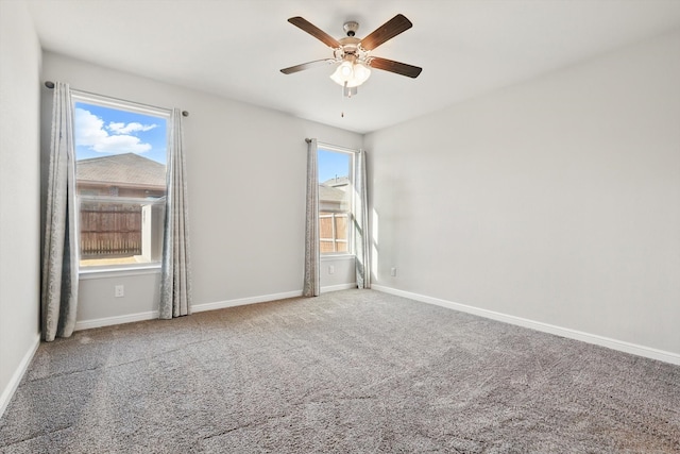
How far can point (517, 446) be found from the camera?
59.1 inches

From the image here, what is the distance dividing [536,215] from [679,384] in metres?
1.64

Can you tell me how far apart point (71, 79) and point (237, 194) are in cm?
186

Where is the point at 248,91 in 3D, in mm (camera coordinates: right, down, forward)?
(-1064, -1562, 3668)

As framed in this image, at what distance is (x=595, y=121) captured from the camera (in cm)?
282

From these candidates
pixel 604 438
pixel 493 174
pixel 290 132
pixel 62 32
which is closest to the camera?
pixel 604 438

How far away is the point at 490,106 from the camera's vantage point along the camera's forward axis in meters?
3.60

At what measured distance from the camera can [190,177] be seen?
363 centimetres

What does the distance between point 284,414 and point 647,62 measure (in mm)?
3740

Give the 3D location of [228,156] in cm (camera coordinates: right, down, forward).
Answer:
(-136, -86, 389)

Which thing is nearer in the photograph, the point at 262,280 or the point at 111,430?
the point at 111,430

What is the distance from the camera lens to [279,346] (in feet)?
8.88

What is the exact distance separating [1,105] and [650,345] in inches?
184

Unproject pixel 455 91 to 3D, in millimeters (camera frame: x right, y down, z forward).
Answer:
(1307, -1530, 3592)

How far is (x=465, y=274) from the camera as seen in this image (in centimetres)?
383

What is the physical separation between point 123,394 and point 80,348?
1.06m

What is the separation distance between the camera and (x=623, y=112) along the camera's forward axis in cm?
268

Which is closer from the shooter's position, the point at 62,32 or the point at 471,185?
the point at 62,32

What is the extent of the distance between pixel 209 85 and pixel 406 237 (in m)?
3.12

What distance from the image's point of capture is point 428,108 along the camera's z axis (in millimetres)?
4105

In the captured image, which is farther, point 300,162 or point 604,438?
point 300,162

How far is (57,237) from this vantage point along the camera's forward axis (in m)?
2.79

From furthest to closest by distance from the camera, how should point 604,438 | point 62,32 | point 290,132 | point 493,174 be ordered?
point 290,132 → point 493,174 → point 62,32 → point 604,438
